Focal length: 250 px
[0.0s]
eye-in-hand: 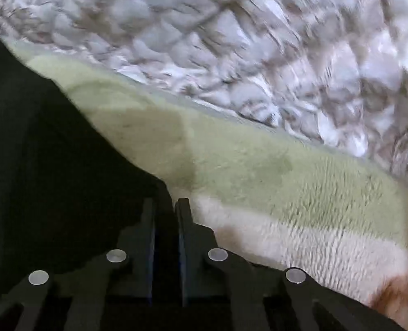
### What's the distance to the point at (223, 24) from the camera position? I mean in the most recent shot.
5.7 inches

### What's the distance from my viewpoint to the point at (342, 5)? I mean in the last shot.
4.5 inches

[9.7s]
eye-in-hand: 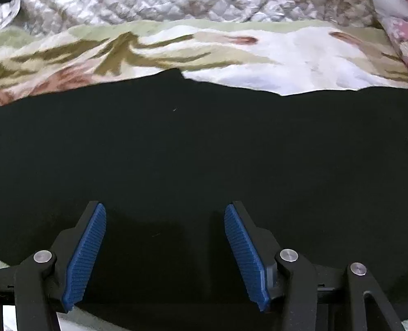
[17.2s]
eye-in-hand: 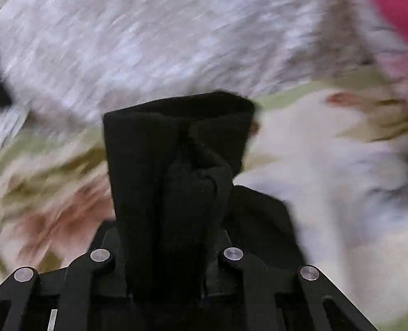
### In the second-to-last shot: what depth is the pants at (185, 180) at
6.3 inches

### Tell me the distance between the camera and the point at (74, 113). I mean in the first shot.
5.3 inches

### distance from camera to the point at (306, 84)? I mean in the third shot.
15.3 inches

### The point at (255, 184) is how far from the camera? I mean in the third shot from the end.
5.6 inches

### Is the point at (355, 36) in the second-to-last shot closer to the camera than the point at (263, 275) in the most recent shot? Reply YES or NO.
NO

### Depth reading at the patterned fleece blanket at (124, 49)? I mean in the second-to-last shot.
14.3 inches

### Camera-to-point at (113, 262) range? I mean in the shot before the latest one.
5.0 inches

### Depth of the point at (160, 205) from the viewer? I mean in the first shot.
4.8 inches

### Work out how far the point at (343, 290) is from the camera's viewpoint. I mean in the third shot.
6.5 inches

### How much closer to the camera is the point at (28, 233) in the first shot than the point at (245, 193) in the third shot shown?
6.3 inches

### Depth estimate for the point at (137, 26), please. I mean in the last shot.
18.0 inches

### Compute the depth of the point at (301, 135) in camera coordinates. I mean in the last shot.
12.6 inches

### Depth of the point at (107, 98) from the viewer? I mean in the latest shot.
20.7 inches

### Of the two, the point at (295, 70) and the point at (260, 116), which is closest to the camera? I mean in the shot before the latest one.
the point at (260, 116)

